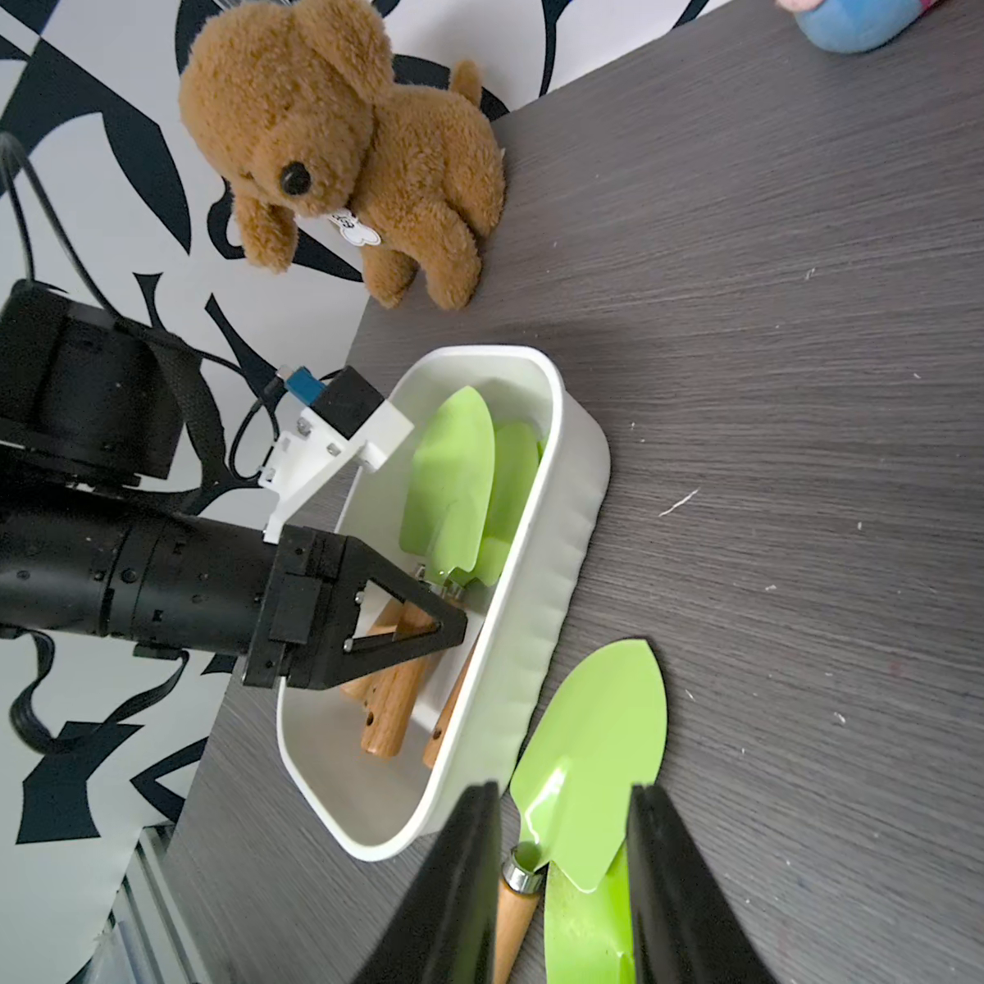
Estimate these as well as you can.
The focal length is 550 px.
Sideways distance, fingertips to the white storage box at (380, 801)? No need to be exact. -> Left: 0.10 m.
pointing at the brown handle at (517, 907): required horizontal and vertical move
No need to be exact. -> Left: 0.03 m, then down: 0.17 m.
Tell me the distance from the viewpoint to the brown handle at (517, 907). No need to be exact. -> 0.24 m.
If the end effector travels 0.32 m straight along where it's pointed, does it stop short of the white storage box? Answer yes or no. -> No.
